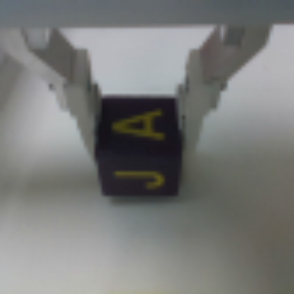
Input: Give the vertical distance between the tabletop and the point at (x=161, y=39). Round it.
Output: It's 0 cm up.
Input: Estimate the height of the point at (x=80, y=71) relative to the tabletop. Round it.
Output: Its height is 6 cm.
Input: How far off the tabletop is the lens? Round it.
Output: The camera is at 15 cm.
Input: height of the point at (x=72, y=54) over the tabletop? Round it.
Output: It's 7 cm up.
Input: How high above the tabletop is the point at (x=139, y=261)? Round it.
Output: Its height is 0 cm.
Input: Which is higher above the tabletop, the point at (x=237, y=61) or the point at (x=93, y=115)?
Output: It's the point at (x=237, y=61).
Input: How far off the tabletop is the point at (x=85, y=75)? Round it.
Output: It's 6 cm up.
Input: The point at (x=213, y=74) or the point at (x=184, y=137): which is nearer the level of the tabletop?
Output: It's the point at (x=184, y=137).
